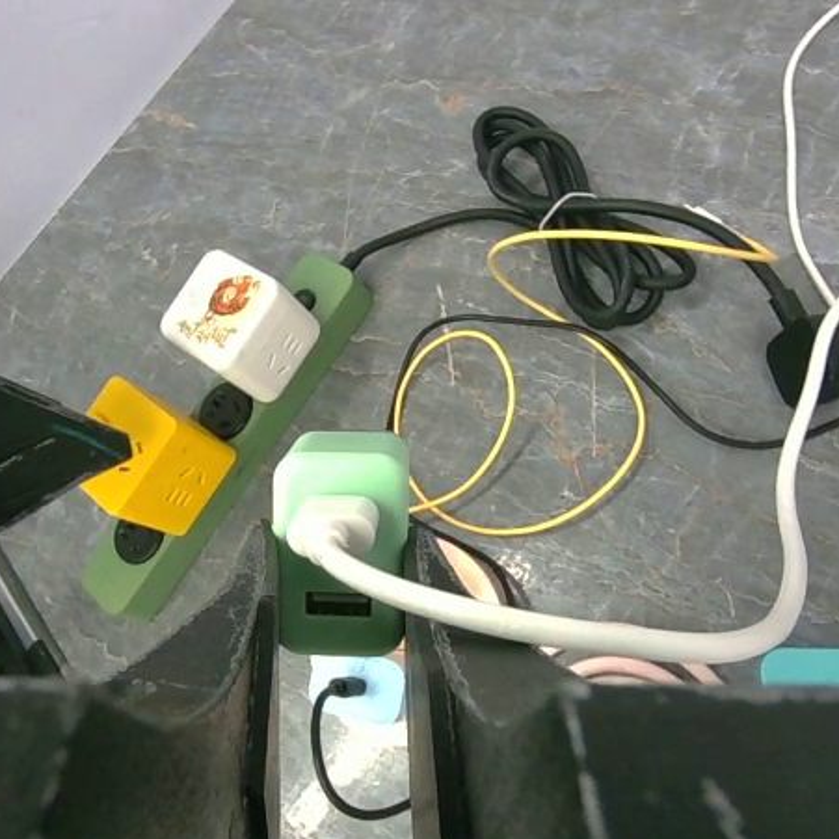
Turn the image a quarter turn counterclockwise. Which of the white adapter located at 235,317 or the yellow cube located at 160,492 would then be further left?
the white adapter
If the white adapter located at 235,317 slid sideways at a constant speed, which way, left or right, would get it out of the photo sooner?
left
